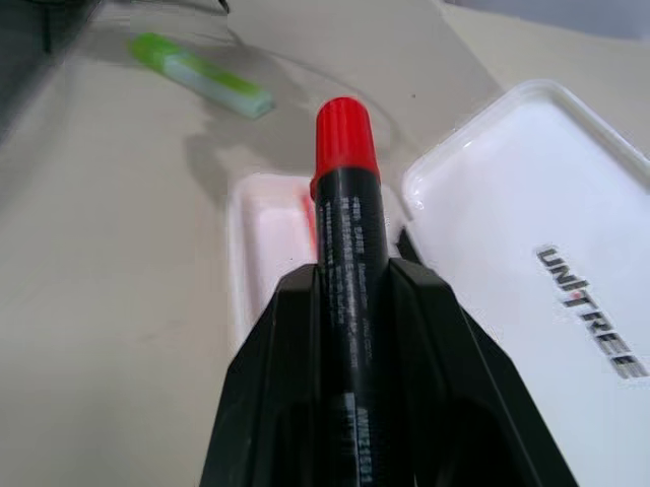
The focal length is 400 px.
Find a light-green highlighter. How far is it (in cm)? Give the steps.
Location: (152, 50)
Edges: (133, 40), (268, 110)
Size in pixels = √((268 - 133)² + (110 - 40)²) = 152 px
Physical size ≈ 11.6 cm
Depth = focal length × physical size / size in pixels = 400 × 11.6 / 152 = 30.5 cm
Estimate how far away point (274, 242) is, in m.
0.199
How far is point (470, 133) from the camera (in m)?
0.213
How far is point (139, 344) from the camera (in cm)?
15.8
